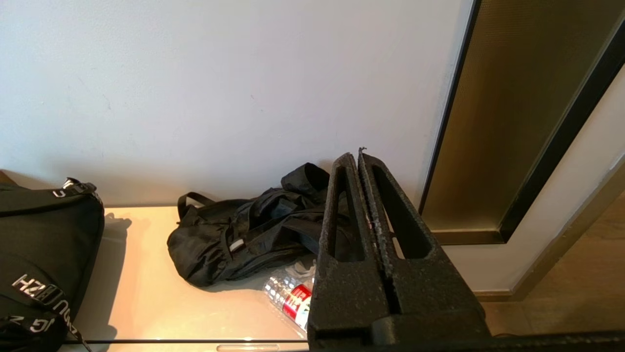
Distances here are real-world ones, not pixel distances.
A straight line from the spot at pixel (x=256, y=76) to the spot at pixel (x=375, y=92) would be 0.233 m long.
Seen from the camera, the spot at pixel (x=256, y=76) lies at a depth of 0.602 m.
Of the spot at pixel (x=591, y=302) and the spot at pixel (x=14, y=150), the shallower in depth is the spot at pixel (x=14, y=150).
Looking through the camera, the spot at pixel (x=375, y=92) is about 0.622 m away.
